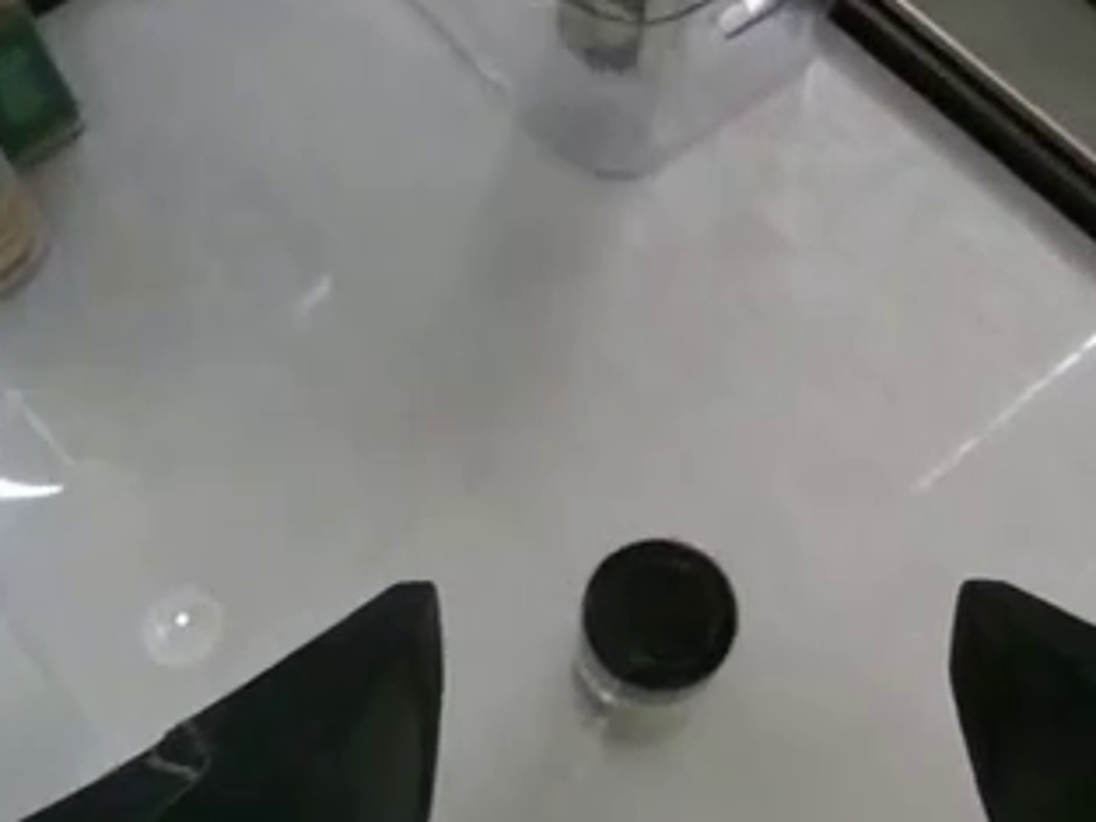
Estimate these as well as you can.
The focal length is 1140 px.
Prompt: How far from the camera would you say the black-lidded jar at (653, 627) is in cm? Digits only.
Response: 32.0

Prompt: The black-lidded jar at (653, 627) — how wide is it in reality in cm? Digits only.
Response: 4.2

